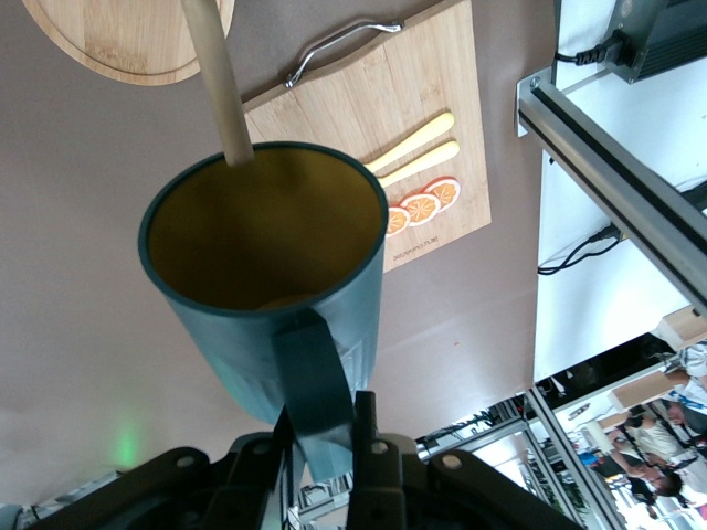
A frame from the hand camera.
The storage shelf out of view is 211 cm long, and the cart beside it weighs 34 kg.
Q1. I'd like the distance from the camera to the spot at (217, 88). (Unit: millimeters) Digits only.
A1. 128

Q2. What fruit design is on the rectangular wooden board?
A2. It shows a row of orange citrus slices.

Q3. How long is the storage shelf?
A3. 211 cm

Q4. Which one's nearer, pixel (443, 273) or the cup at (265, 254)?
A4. cup at (265, 254)

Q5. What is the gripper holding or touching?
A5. The gripper is at the handle of a blue-green mug.

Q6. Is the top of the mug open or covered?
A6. Open, with no lid

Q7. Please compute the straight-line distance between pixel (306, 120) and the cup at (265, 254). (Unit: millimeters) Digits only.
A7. 251

